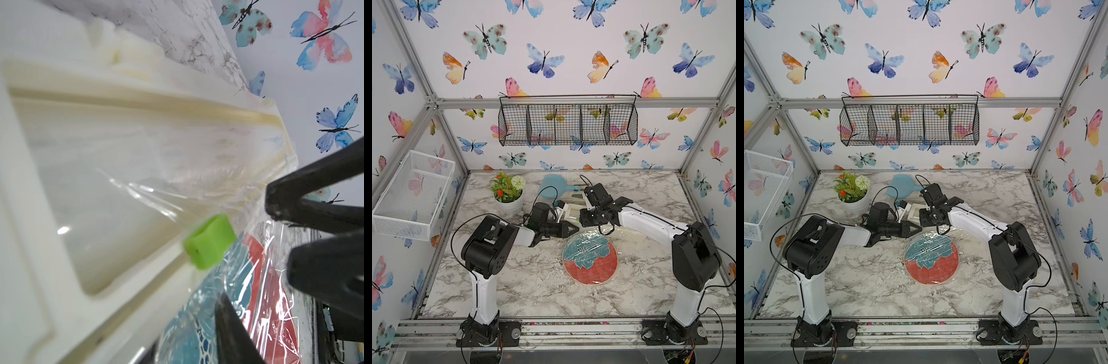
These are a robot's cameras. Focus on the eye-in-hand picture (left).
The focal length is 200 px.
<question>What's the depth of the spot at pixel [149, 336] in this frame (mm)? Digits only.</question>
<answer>84</answer>
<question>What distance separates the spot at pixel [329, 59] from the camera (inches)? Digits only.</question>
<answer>20</answer>
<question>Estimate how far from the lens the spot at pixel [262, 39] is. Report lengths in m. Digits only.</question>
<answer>0.56</answer>
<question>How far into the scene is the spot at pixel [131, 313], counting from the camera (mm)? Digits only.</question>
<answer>76</answer>
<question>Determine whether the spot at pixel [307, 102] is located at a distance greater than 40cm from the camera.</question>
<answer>Yes.</answer>
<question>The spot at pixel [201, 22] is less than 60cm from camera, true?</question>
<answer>Yes.</answer>
